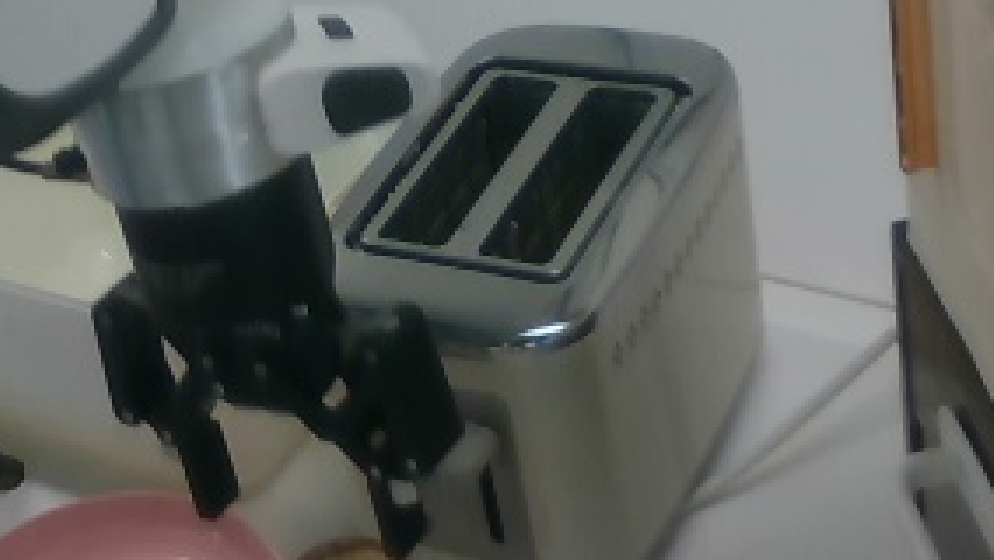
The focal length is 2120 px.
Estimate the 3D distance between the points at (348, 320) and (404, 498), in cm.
7.3
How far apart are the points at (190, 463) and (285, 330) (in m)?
0.098
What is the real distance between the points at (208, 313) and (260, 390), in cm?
5.7
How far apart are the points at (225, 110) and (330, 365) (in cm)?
11.5
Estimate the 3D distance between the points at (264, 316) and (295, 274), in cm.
1.9
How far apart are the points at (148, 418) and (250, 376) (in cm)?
8.1
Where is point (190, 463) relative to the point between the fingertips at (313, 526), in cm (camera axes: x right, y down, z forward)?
-4.9, -2.4, 0.6
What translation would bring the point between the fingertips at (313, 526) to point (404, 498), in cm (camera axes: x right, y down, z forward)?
3.2, -2.0, -4.8
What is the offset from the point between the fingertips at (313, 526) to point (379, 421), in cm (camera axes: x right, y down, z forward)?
2.3, -4.7, -4.0
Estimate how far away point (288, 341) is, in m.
0.782
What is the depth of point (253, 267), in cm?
75.4
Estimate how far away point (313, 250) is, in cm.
76.7
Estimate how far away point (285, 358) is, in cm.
78.7
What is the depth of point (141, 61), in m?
0.711
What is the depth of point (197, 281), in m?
0.756
